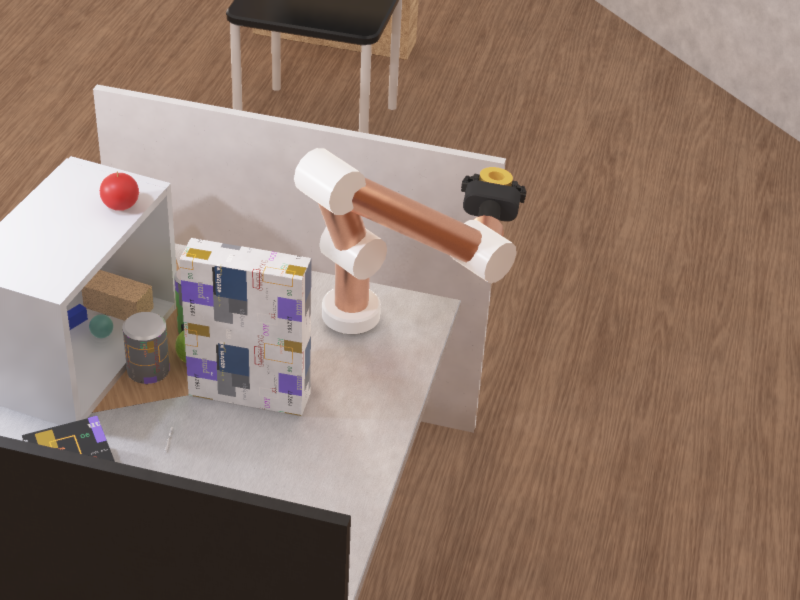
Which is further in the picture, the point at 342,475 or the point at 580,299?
the point at 580,299

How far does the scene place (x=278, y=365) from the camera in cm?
234.9

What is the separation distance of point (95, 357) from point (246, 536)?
2.204 ft

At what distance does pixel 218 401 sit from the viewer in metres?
2.432

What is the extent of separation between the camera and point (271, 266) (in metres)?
2.244

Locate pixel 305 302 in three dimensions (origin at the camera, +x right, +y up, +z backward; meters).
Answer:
(-0.153, -0.004, -2.279)

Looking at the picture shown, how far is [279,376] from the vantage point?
7.757 feet

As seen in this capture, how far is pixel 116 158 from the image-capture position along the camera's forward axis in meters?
3.093

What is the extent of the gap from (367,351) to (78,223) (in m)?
0.564

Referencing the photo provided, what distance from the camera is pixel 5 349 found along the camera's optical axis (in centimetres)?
230.3

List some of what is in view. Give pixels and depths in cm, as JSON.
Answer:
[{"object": "can", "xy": [146, 347], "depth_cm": 239.7}, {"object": "box", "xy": [247, 325], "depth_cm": 230.7}]

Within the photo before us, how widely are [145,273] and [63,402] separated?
34.8cm

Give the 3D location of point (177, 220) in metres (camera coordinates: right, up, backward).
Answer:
(-0.500, 0.179, -3.159)

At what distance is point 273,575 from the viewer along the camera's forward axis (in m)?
1.975

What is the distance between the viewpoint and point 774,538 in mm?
3121

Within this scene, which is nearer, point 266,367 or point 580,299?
point 266,367

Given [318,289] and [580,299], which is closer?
[318,289]

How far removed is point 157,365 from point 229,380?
0.448ft
